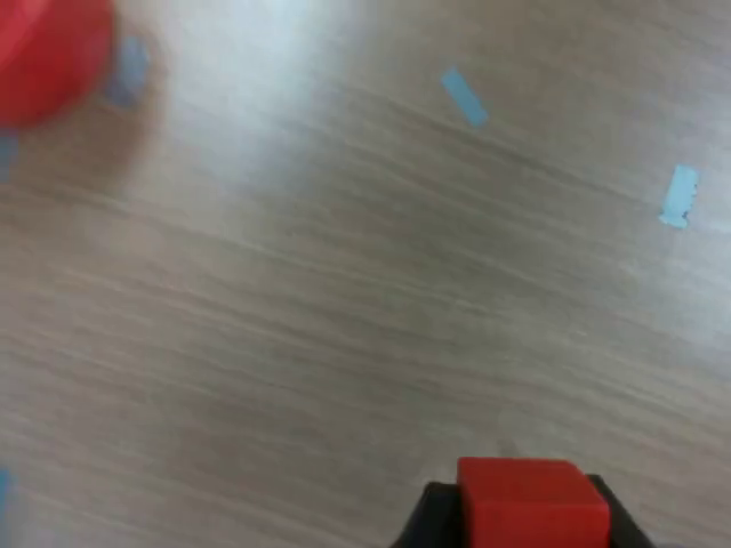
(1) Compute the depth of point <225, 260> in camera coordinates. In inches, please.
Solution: 10.6 inches
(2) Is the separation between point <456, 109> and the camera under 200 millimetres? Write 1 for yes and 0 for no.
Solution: 0
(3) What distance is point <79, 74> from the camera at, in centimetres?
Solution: 24.2 centimetres
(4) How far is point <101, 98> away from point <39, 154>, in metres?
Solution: 0.031 metres
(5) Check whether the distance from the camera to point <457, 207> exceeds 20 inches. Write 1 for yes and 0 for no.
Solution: 0
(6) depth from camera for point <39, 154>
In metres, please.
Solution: 0.264 metres
